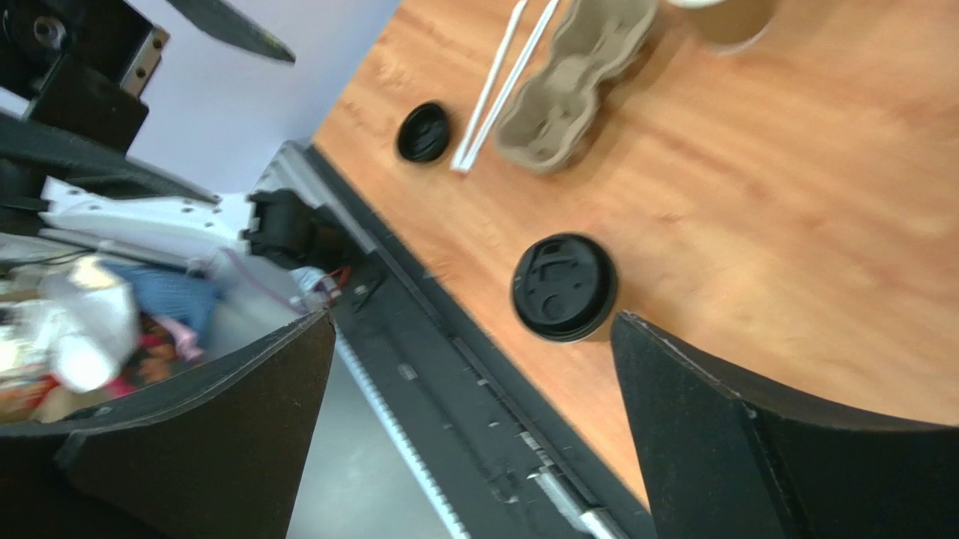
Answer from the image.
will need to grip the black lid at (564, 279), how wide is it approximately 8.1 cm
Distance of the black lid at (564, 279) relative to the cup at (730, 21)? approximately 26.8 cm
